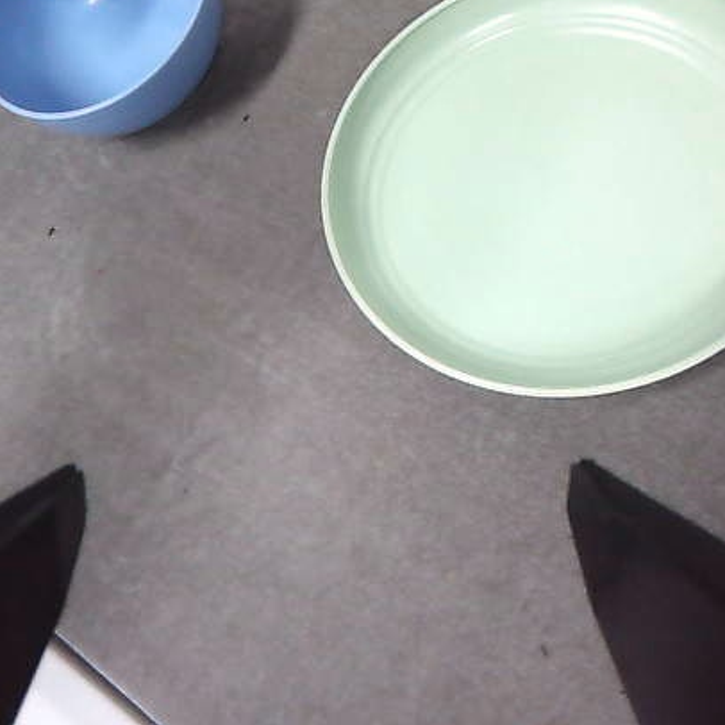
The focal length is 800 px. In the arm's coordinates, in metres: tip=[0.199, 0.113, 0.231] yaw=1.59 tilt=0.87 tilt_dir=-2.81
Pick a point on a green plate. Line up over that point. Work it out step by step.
Green plate: pixel (581, 163)
Going straight down, the gripper lands at: (519, 604)
Error right in the picture ≈ 0.044 m
Error up in the picture ≈ 0.178 m
Picture right, in the arm's axes = (cos(yaw), sin(yaw)) = (cos(1.59), sin(1.59)) = (-0.019, 1.000)
Picture up, in the arm's axes = (-sin(yaw), cos(yaw)) = (-1.000, -0.019)
Move = error right * picture right + error up * picture up = 0.044 * (-0.019, 1.000) + 0.178 * (-1.000, -0.019) = (-0.179, 0.041) m
Target = tip + move = (0.199, 0.113) + (-0.179, 0.041) = (0.020, 0.154) m
Distance to move = sqrt((-0.179)^2 + 0.041^2) = 0.184 m
Already lined up (within 0.02 m)? 0.184 >= 0.02, so no
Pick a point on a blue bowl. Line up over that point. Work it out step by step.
Blue bowl: pixel (104, 58)
Going straight down, the gripper lands at: (519, 604)
Error right in the picture ≈ -0.199 m
Error up in the picture ≈ 0.292 m
Picture right, in the arm's axes = (cos(yaw), sin(yaw)) = (cos(1.59), sin(1.59)) = (-0.019, 1.000)
Picture up, in the arm's axes = (-sin(yaw), cos(yaw)) = (-1.000, -0.019)
Move = error right * picture right + error up * picture up = -0.199 * (-0.019, 1.000) + 0.292 * (-1.000, -0.019) = (-0.288, -0.205) m
Target = tip + move = (0.199, 0.113) + (-0.288, -0.205) = (-0.089, -0.092) m
Distance to move = sqrt((-0.288)^2 + (-0.205)^2) = 0.354 m
Already lined up (within 0.02 m)? 0.354 >= 0.02, so no
